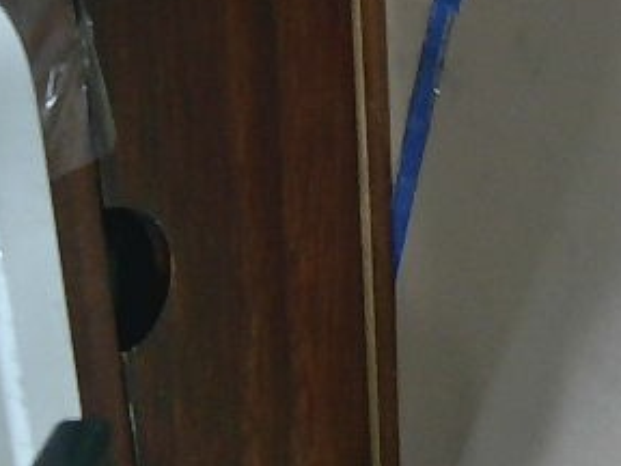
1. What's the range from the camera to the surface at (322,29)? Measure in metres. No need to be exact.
It's roughly 0.29 m from the lens.
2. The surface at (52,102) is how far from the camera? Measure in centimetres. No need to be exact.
That's 23 cm.
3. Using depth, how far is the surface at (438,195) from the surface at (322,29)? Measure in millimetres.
Estimated: 67 mm.
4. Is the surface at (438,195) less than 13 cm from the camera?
No.
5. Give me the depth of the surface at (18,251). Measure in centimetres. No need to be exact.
About 19 cm from the camera.
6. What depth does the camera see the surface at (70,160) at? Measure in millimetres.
Close to 234 mm.
